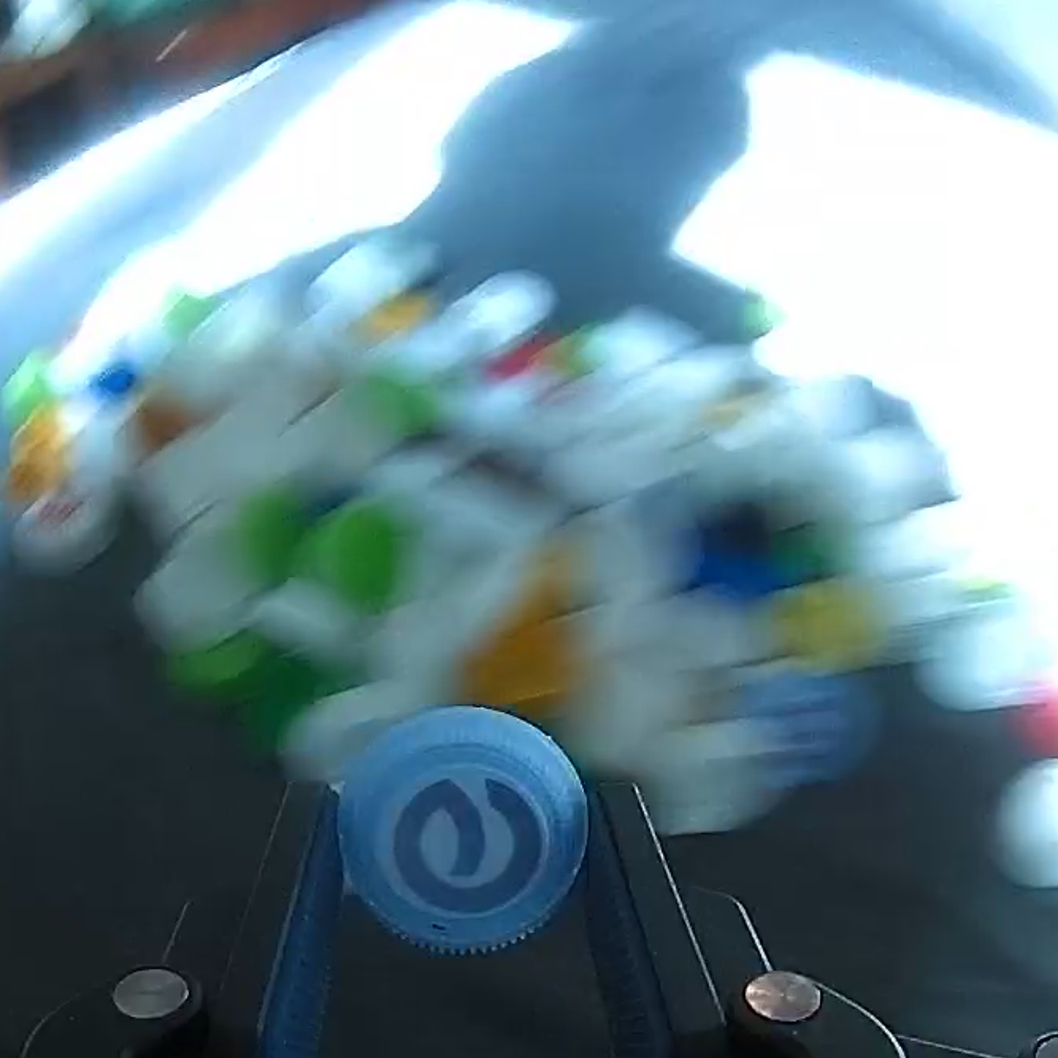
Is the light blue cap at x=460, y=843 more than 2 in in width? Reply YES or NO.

NO.

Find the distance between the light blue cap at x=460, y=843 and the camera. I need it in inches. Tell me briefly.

Estimated at 4.4 in.

